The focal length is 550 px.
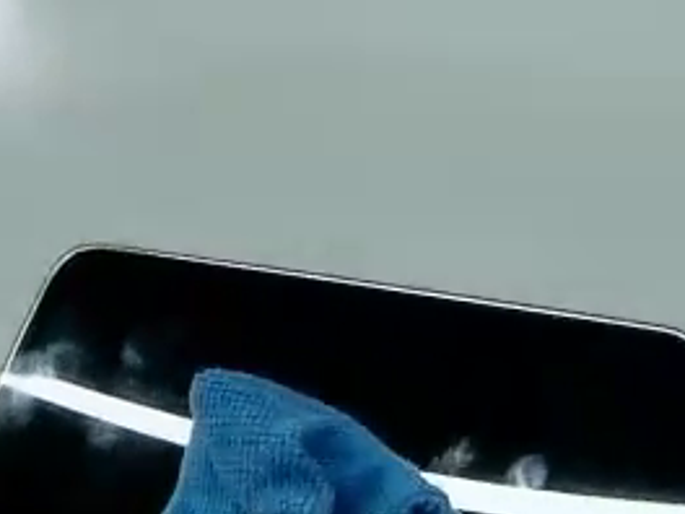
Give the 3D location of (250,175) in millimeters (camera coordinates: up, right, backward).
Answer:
(32, -35, -207)

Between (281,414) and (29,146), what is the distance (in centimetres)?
22.2

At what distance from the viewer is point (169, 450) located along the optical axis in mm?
146

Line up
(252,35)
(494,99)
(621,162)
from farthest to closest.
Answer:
(252,35) > (494,99) > (621,162)

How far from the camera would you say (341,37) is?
0.249 metres

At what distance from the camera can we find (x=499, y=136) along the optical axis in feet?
0.653

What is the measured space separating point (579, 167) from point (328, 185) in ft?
0.307

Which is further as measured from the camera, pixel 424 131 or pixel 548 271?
pixel 424 131

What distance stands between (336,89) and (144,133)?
8.9 cm

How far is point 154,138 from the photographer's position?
0.755ft

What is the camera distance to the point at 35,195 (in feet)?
0.740

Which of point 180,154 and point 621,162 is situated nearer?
point 621,162

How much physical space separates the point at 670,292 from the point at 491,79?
11.4cm

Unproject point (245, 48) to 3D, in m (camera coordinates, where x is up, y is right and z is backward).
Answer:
(0.106, -0.046, -0.258)

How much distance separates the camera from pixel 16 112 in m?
0.272

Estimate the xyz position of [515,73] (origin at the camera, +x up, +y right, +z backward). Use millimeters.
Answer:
(78, 75, -218)

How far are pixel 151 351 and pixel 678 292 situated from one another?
0.565 feet

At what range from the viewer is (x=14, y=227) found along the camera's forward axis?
217 millimetres

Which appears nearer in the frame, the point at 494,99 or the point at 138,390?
the point at 138,390

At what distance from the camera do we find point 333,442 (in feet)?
0.369

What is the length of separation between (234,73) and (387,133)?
8.8cm

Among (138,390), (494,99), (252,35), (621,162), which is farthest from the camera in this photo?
(252,35)

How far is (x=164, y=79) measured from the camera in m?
0.255
